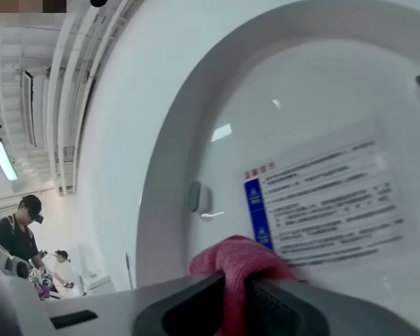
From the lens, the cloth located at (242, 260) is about 88 millimeters away.
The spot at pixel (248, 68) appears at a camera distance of 187 millimeters.
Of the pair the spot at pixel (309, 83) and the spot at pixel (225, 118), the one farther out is the spot at pixel (225, 118).
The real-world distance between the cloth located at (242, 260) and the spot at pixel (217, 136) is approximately 144 millimeters.
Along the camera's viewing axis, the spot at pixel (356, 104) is 95 millimeters out.
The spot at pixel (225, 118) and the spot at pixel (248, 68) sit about 79 millimeters from each other.
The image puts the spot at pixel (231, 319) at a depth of 68 millimeters.
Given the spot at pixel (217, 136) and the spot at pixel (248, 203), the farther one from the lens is the spot at pixel (217, 136).
